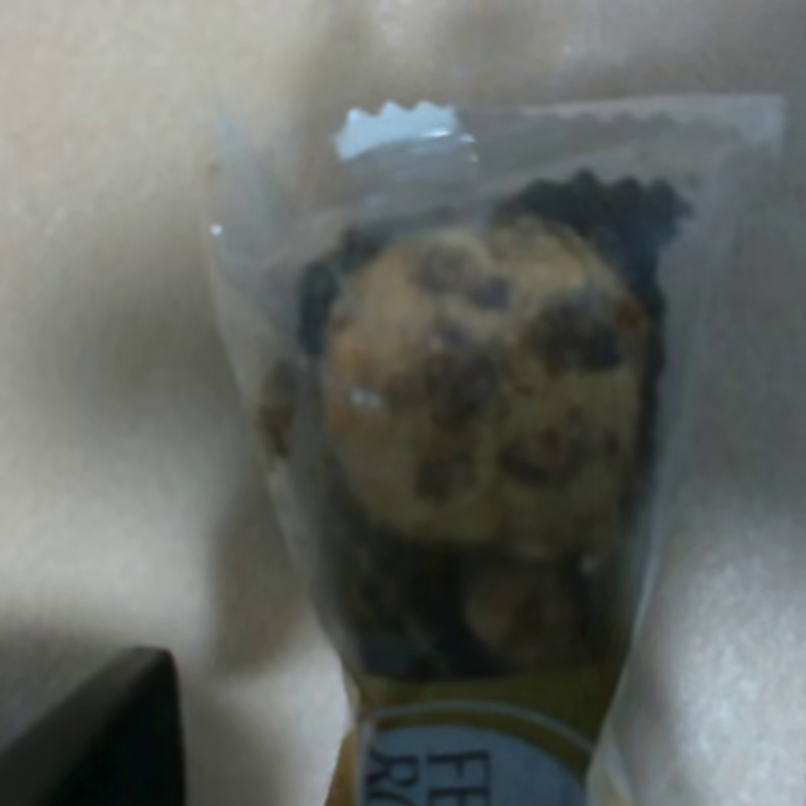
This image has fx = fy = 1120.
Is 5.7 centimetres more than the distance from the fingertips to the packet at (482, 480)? yes
